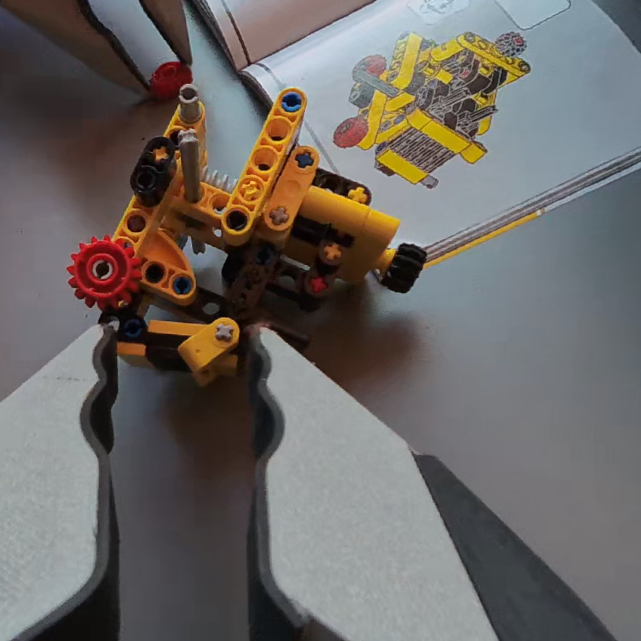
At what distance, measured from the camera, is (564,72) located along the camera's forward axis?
219 mm

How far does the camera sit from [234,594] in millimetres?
147

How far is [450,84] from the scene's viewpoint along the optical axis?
0.22m

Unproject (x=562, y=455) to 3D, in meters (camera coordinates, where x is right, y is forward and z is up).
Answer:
(0.057, 0.162, -0.035)

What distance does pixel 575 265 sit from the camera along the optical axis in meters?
0.19

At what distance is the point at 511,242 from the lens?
19.7cm

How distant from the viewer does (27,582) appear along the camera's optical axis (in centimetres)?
6.3

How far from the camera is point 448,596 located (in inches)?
2.91

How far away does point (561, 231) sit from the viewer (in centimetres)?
19.8

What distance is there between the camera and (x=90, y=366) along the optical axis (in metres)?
0.11
